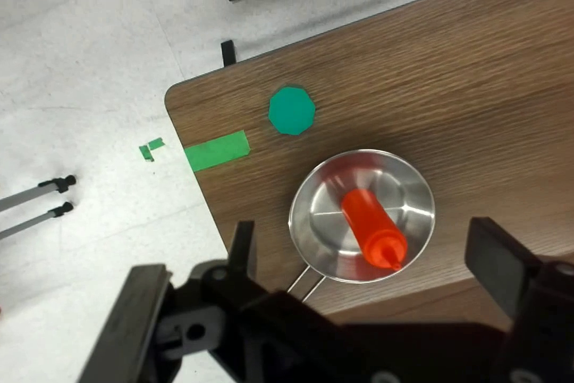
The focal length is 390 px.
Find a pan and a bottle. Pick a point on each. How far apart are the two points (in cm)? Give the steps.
Pan: pixel (320, 215), depth ≈ 39.1 cm
Bottle: pixel (372, 225), depth ≈ 31.8 cm
Offset across the image ≈ 3.7 cm
Depth offset = 39.1 - 31.8 = 7.3 cm
Distance = √(offset across the image² + depth offset²) = √(3.7² + 7.3²) = 8.2 cm
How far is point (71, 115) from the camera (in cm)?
104.2
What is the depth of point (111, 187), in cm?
110.8
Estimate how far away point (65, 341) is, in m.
1.281
